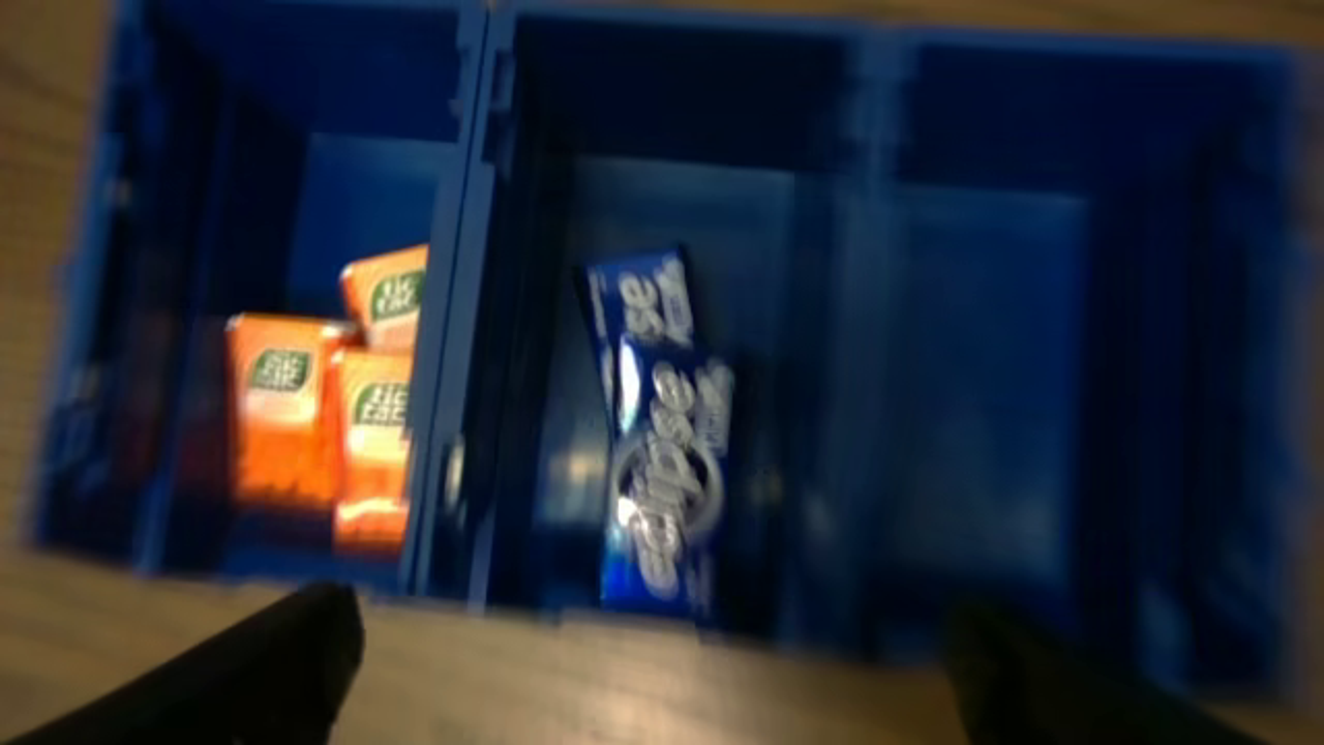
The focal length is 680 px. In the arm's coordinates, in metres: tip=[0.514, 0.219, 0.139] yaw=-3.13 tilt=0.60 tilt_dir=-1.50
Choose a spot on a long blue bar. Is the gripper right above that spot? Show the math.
Long blue bar: at (667, 437)
Spot straight below the gripper: (675, 521)
Offset right in the picture ≈ -0.003 m
Offset up in the picture ≈ 0.023 m
Picture right, in the arm's axes = (cos(yaw), sin(yaw)) = (cos(-3.13), sin(-3.13)) = (-1.000, -0.012)
Picture up, in the arm's axes = (-sin(yaw), cos(yaw)) = (0.012, -1.000)
Move = offset right × picture right + offset up × picture up = -0.003 × (-1.000, -0.012) + 0.023 × (0.012, -1.000) = (0.003, -0.023) m
Target = tip + move = (0.514, 0.219) + (0.003, -0.023) = (0.517, 0.196) m
Distance to move = √(0.003² + (-0.023)²) = 0.023 m
Lined up (within 0.02 m)? 0.023 ≥ 0.02, so no
